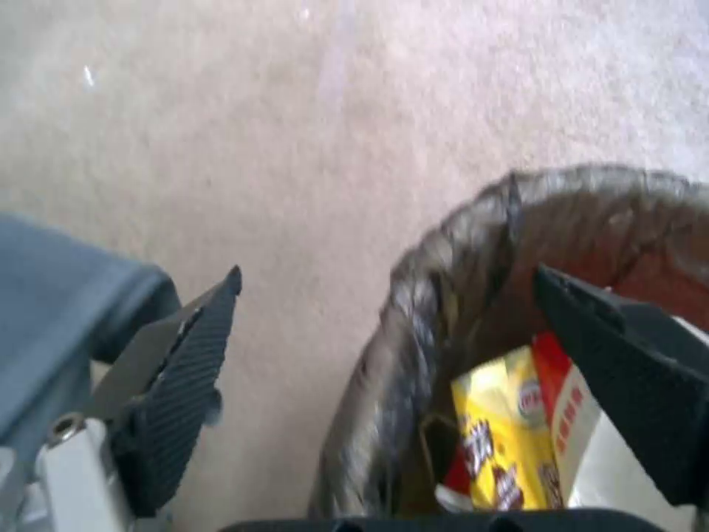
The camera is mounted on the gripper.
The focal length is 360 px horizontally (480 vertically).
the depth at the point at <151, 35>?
Roughly 667 mm from the viewpoint.
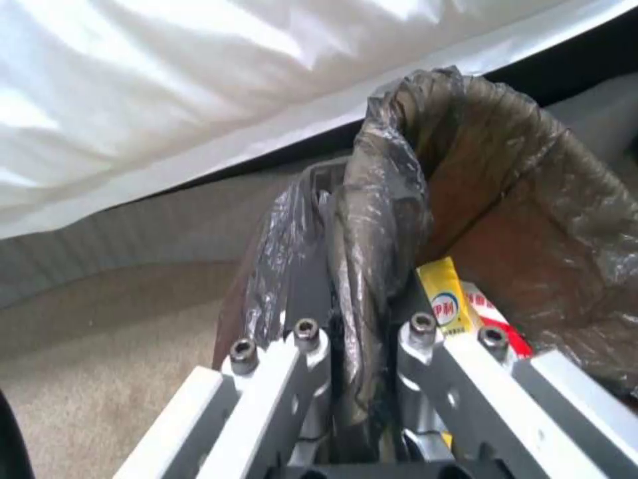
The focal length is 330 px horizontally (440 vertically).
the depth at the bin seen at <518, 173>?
Roughly 208 mm from the viewpoint.
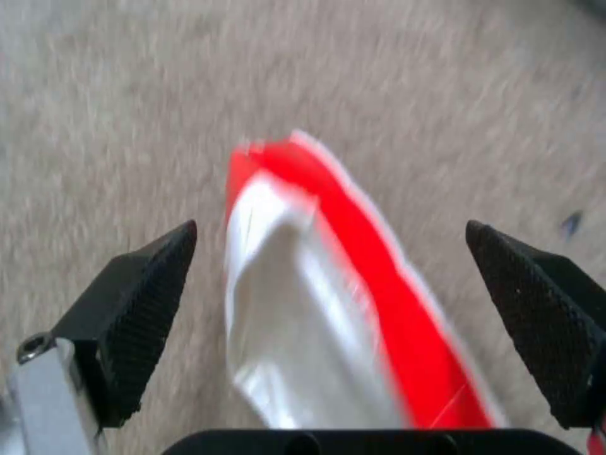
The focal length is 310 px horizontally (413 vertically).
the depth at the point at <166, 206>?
Roughly 221 mm from the viewpoint.
